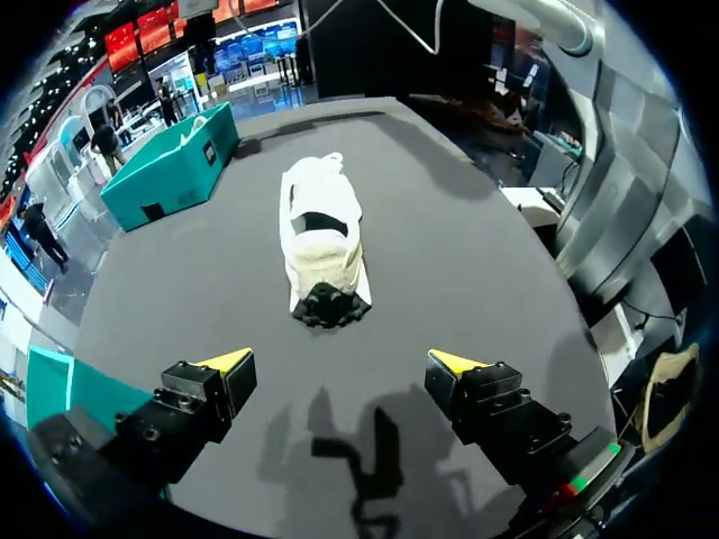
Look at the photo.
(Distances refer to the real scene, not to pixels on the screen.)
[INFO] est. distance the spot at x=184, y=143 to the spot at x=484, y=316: 22.8 inches
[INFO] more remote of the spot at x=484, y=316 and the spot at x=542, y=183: the spot at x=542, y=183
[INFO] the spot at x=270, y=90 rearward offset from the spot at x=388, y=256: 128.8 inches
